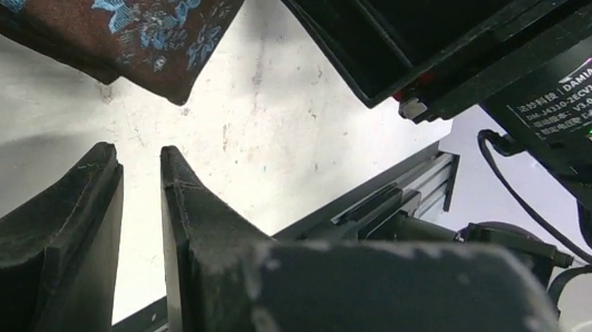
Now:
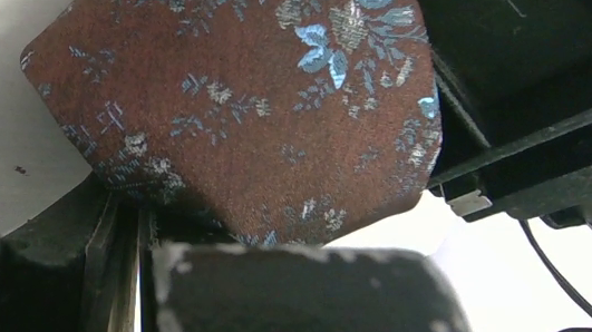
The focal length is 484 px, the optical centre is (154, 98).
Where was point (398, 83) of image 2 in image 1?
moved
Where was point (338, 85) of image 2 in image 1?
moved
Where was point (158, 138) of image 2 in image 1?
moved
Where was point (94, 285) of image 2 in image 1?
on the gripper
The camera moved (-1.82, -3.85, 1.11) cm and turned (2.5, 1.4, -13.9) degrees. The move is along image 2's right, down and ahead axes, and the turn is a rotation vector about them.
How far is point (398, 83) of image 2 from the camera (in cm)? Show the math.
Same point in image 1: it moved, so can't triangulate
Depth ≈ 8.9 cm
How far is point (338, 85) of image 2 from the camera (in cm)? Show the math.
Same point in image 1: it moved, so can't triangulate
Depth ≈ 8.7 cm
